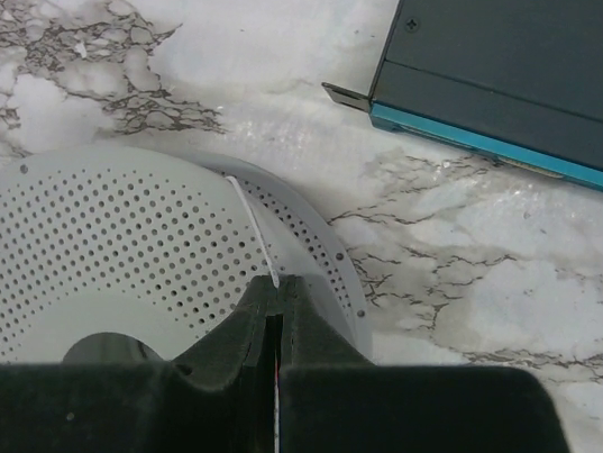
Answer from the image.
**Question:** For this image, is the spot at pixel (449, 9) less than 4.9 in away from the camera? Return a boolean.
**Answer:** false

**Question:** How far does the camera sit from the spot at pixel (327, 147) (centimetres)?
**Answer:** 21.4 cm

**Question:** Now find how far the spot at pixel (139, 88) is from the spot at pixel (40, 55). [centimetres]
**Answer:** 6.2 cm

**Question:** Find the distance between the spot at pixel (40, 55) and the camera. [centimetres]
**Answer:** 23.9 cm

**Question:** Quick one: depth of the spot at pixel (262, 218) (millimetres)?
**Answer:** 152 mm

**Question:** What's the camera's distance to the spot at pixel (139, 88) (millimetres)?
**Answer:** 230 mm

